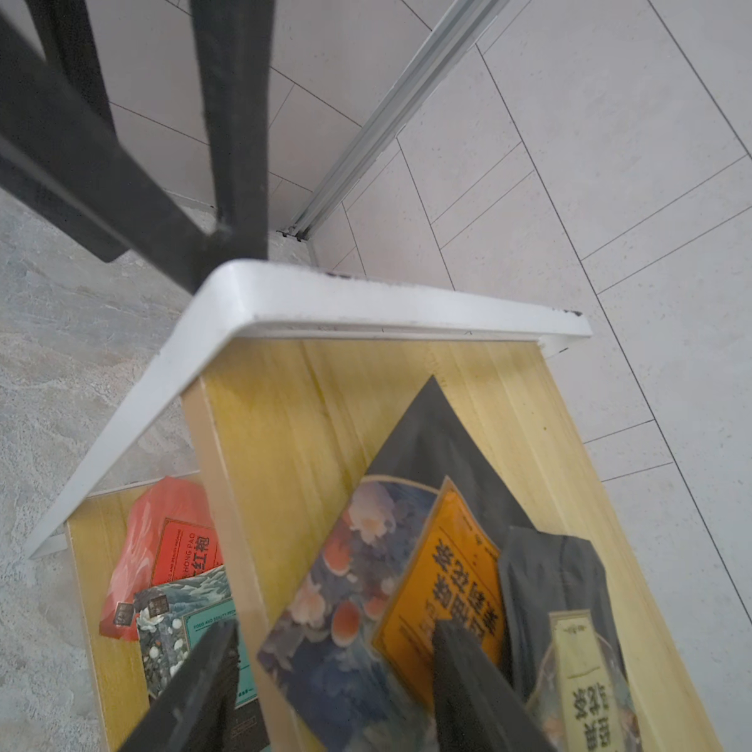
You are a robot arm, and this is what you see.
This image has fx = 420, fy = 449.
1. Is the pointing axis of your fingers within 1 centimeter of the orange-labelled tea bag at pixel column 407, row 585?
no
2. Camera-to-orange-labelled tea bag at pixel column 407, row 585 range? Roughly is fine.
approximately 9 centimeters
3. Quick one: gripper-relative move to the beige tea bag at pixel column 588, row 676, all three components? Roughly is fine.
right by 7 centimeters, down by 3 centimeters, forward by 1 centimeter
